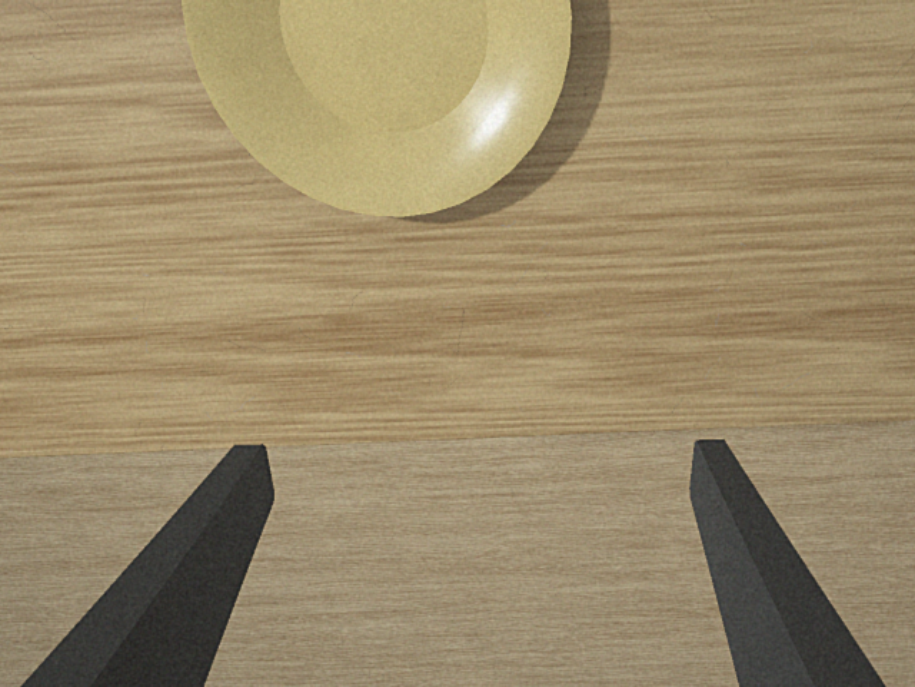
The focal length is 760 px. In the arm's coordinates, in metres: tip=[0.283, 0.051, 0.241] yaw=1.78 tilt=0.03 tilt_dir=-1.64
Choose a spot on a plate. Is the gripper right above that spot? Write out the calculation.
Plate: pixel (383, 92)
Where the gripper would land: (513, 210)
Error right in the picture ≈ -0.055 m
Error up in the picture ≈ 0.054 m
Picture right, in the arm's axes = (cos(yaw), sin(yaw)) = (cos(1.78), sin(1.78)) = (-0.208, 0.978)
Picture up, in the arm's axes = (-sin(yaw), cos(yaw)) = (-0.978, -0.208)
Move = error right × picture right + error up × picture up = -0.055 × (-0.208, 0.978) + 0.054 × (-0.978, -0.208) = (-0.041, -0.065) m
New position = tip + move = (0.283, 0.051) + (-0.041, -0.065) = (0.242, -0.014) m
Length of the move = √((-0.041)² + (-0.065)²) = 0.077 m
Lined up (within 0.02 m)? 0.077 ≥ 0.02, so no
